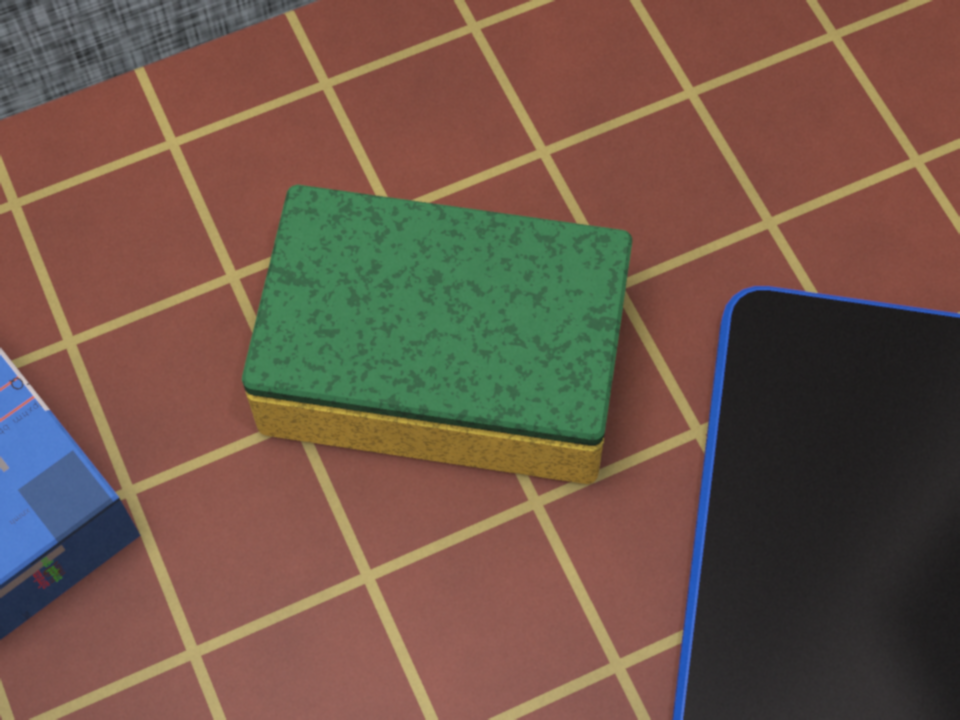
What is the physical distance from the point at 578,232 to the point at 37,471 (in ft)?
0.46

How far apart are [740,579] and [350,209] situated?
129mm

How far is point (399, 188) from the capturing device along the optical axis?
46.3 centimetres

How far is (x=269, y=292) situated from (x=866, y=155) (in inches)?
6.58

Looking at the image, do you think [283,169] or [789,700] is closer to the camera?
[789,700]

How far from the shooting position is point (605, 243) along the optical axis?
1.377ft

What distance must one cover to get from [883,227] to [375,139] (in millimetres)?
137

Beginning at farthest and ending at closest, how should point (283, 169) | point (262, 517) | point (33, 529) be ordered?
point (283, 169) → point (262, 517) → point (33, 529)

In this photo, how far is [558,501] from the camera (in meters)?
0.43

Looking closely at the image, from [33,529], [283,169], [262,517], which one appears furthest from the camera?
[283,169]

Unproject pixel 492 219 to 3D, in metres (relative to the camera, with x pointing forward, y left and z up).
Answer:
(0.423, -0.003, 0.034)

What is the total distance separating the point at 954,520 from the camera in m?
0.41

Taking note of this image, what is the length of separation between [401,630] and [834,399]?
120 mm

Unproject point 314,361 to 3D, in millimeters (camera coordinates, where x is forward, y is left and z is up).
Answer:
(407, 39, 0)

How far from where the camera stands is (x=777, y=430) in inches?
16.70

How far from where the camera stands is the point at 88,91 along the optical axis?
0.48 m

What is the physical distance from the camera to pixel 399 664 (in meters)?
0.41

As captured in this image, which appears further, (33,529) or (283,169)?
(283,169)

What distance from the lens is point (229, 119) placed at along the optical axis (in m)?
0.47

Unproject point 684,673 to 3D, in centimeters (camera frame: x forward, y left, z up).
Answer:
(40.0, -4.7, -7.2)

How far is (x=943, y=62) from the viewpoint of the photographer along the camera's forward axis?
47.8cm

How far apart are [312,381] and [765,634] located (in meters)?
0.12

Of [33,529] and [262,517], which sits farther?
[262,517]
